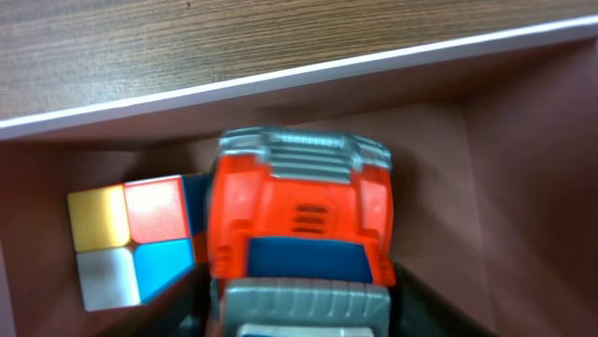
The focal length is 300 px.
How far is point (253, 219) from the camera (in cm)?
8.3
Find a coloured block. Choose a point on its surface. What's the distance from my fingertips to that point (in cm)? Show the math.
Where the fingertips would meet: at (296, 276), depth ≈ 9.5 cm
Coloured block: at (96, 205), depth ≈ 12.1 cm
Ahead = object depth - fingertip depth = 12.1 - 9.5 = 2.6 cm
Right of the fingertips ≈ -8.1 cm
Down from the fingertips ≈ -1.9 cm
Straight-line distance = sqrt(ahead^2 + right^2 + down^2) = sqrt(2.6^2 + (-8.1)^2 + (-1.9)^2) = 8.7 cm
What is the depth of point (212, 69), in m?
0.173
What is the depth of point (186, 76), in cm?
17.4
